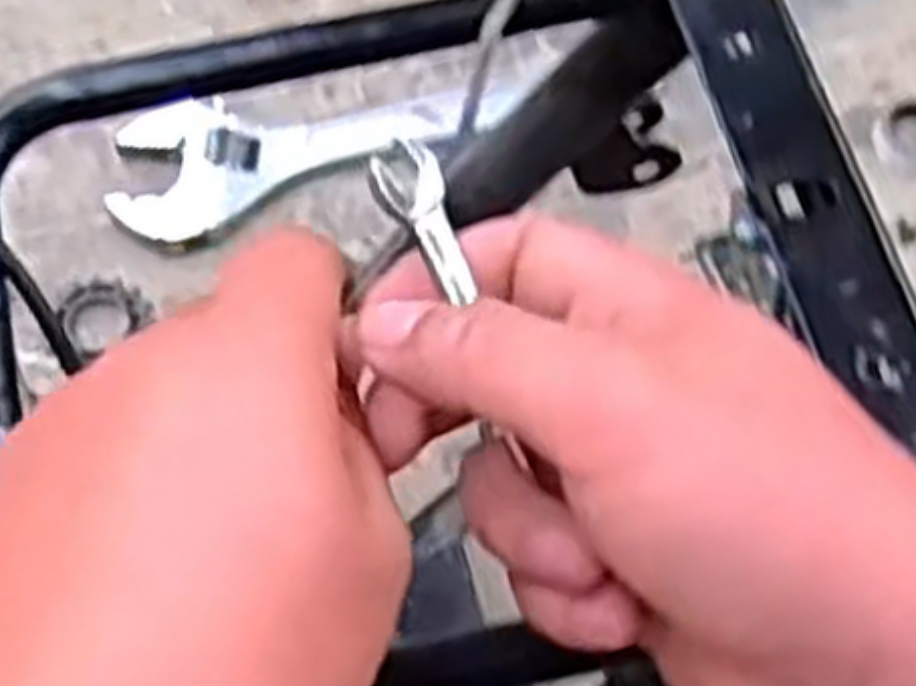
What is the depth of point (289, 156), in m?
0.943
